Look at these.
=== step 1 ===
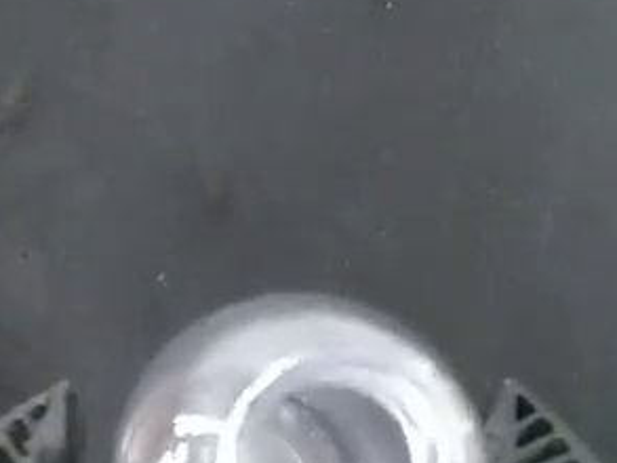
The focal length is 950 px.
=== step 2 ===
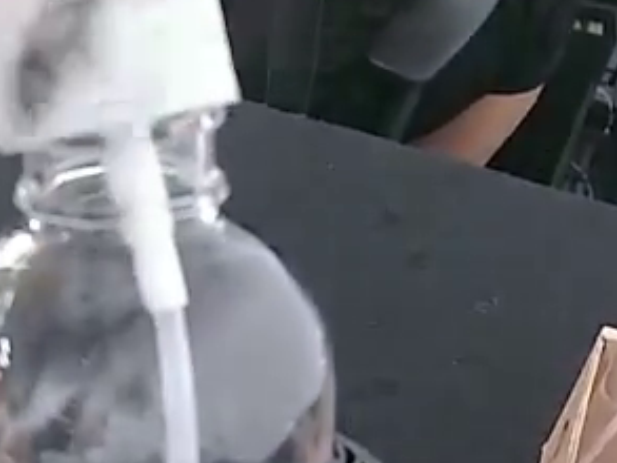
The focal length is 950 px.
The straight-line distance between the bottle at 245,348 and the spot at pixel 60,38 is 37mm.
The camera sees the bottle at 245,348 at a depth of 100mm.
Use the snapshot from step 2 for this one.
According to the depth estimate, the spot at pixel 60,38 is 87mm from the camera.
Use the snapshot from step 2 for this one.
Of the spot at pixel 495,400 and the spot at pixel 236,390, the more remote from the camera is the spot at pixel 495,400.
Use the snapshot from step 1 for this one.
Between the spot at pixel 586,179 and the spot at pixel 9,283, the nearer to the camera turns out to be the spot at pixel 9,283.
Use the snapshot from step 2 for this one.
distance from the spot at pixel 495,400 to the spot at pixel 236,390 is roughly 293mm
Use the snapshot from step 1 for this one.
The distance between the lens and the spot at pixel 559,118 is 215mm.
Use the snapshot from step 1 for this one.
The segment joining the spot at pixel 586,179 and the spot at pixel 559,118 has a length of 14mm.
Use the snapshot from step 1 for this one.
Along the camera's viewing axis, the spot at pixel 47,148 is 191mm out.
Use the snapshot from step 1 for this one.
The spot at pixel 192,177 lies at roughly 195mm from the camera.
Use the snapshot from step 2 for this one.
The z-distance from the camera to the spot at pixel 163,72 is 91mm.
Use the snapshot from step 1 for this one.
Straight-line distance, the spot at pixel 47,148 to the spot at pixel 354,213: 64mm.
